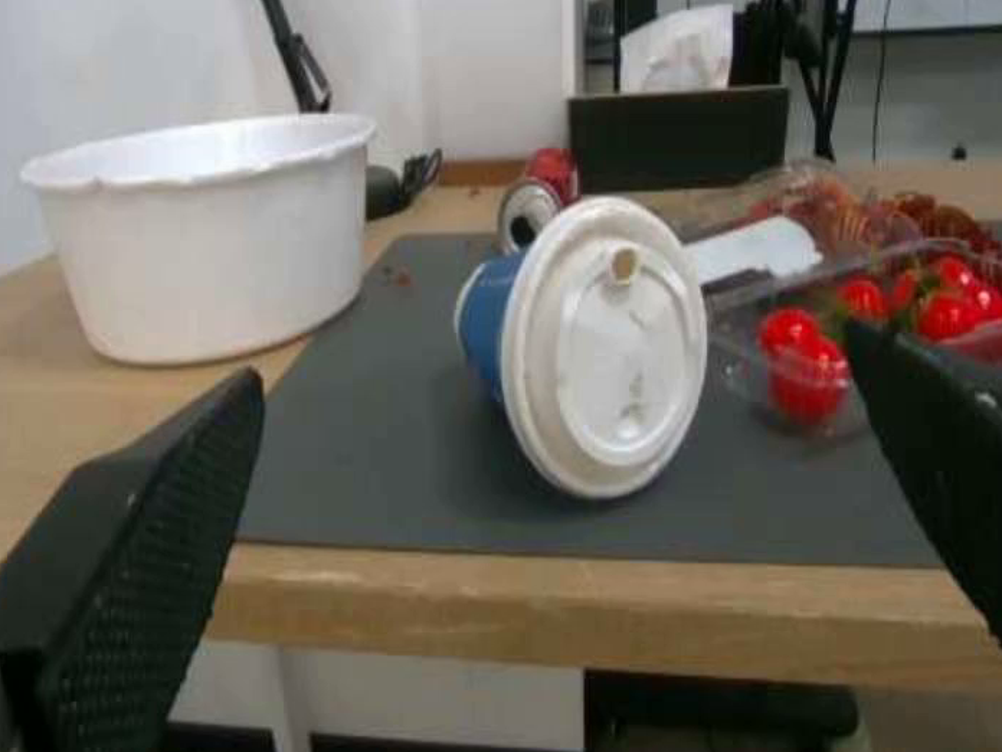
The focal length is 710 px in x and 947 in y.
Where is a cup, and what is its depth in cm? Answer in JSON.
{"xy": [583, 342], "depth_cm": 26.0}
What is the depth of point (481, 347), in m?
0.32
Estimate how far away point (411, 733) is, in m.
1.15
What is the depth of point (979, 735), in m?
1.16
